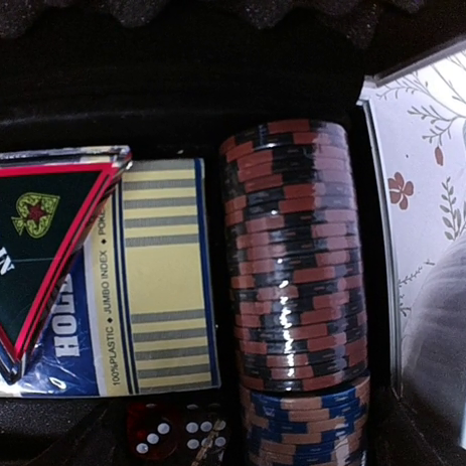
By how much, and which way, is the striped card deck seen at (148, 292) off to the side of the gripper in m? Left 0.027 metres.
how far ahead along the gripper direction is the striped card deck seen at (148, 292)
Give it in m. Roughly 0.011 metres.
Does the hand have to go higher or lower in its camera image to point at the striped card deck seen at (148, 292)? Up.
